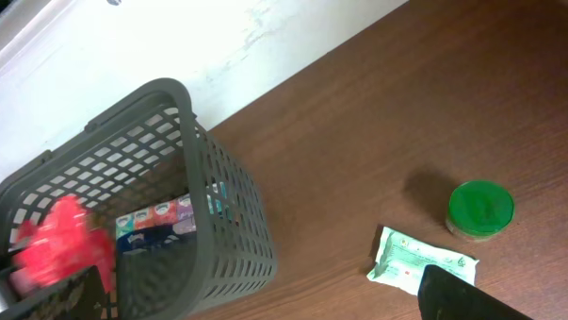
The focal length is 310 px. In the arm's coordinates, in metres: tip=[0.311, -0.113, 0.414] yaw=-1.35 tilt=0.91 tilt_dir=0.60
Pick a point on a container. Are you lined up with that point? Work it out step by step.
Container: at (480, 203)
Spot straight below the gripper: (387, 292)
Error right in the picture ~ 0.127 m
Error up in the picture ~ 0.100 m
Picture right, in the arm's axes = (cos(yaw), sin(yaw)) = (cos(-1.35), sin(-1.35)) = (0.219, -0.976)
Picture up, in the arm's axes = (-sin(yaw), cos(yaw)) = (0.976, 0.219)
Move = error right * picture right + error up * picture up = 0.127 * (0.219, -0.976) + 0.100 * (0.976, 0.219) = (0.125, -0.102) m
Goal = tip + move = (0.311, -0.113) + (0.125, -0.102) = (0.436, -0.215) m
Distance to move = sqrt(0.125**2 + (-0.102)**2) = 0.161 m
Lined up (within 0.02 m)? 0.161 >= 0.02, so no
